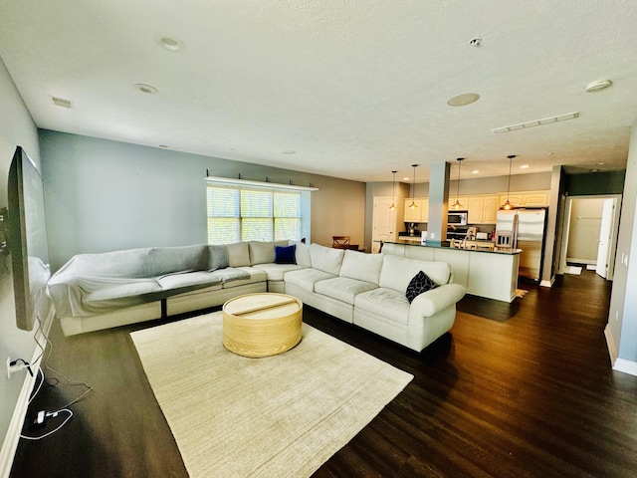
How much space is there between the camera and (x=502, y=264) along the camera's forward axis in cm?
451

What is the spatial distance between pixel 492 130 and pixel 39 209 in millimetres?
4795

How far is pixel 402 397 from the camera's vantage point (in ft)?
6.75

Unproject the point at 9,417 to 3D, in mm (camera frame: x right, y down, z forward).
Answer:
(-1946, 1125, 1624)

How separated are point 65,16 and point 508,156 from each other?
236 inches

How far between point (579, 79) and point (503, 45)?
0.98m

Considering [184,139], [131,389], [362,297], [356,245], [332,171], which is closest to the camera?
[131,389]

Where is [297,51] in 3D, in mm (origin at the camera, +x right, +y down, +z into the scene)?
(-149, -1310, 1801)

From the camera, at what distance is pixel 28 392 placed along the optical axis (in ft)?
6.49

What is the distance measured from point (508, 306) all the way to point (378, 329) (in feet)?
8.97

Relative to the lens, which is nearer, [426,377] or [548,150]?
[426,377]

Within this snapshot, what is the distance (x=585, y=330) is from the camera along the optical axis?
3.37 metres

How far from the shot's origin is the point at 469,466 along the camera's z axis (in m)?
1.49

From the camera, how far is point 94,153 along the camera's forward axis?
13.1ft

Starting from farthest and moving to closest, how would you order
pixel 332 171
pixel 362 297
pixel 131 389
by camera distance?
pixel 332 171 → pixel 362 297 → pixel 131 389

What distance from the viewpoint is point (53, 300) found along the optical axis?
2.88 m

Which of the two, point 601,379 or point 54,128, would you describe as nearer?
point 601,379

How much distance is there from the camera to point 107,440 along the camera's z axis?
1.64m

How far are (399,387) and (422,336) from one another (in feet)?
2.14

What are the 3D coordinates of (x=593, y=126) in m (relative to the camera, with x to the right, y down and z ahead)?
(3.34, -1.36, 3.12)

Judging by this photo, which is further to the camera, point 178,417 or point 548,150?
point 548,150

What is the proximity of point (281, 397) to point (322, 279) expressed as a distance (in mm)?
2177

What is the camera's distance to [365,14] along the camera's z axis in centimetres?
147
